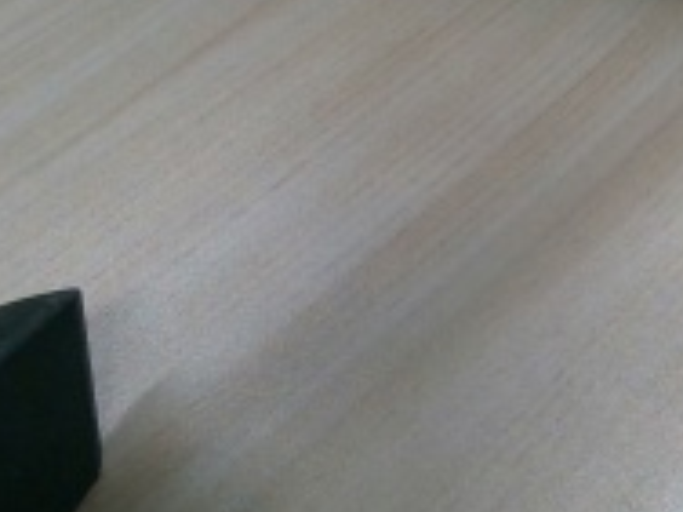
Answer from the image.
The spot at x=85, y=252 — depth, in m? 0.115
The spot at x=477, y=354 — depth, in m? 0.104
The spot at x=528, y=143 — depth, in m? 0.118
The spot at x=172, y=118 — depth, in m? 0.125
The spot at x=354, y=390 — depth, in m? 0.103
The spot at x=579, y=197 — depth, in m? 0.113
